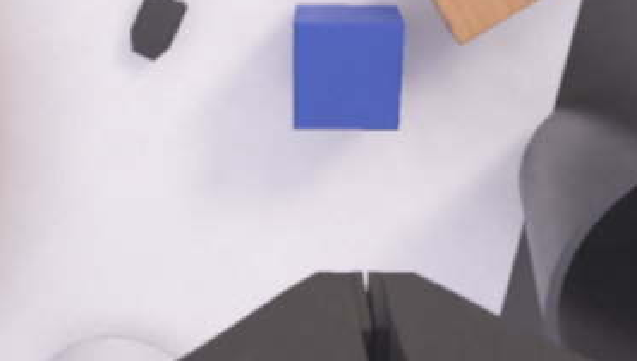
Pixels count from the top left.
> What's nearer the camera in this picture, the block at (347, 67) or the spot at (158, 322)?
the block at (347, 67)
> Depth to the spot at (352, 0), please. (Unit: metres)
0.256 metres
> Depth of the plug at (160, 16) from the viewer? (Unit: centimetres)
25.1 centimetres
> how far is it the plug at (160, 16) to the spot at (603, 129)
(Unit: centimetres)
13.3 centimetres
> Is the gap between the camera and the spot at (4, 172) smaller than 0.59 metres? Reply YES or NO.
YES
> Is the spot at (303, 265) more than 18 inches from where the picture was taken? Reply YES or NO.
NO
